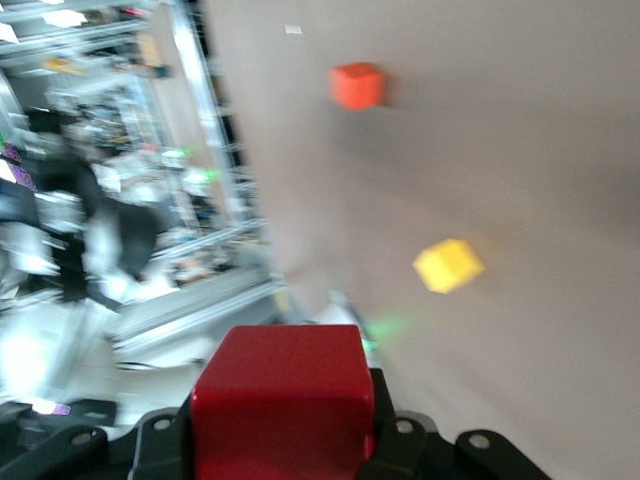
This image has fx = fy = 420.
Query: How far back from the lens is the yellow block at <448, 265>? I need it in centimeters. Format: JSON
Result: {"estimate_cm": 55.9}
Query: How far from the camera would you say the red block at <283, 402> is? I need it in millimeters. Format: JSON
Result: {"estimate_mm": 120}
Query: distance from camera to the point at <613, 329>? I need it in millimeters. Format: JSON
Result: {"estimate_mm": 406}
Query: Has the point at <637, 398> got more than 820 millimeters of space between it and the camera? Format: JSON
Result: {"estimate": false}
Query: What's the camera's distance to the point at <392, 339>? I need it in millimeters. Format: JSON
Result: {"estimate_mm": 908}
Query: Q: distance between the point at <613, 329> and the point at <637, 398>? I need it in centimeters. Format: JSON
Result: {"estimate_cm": 7.5}
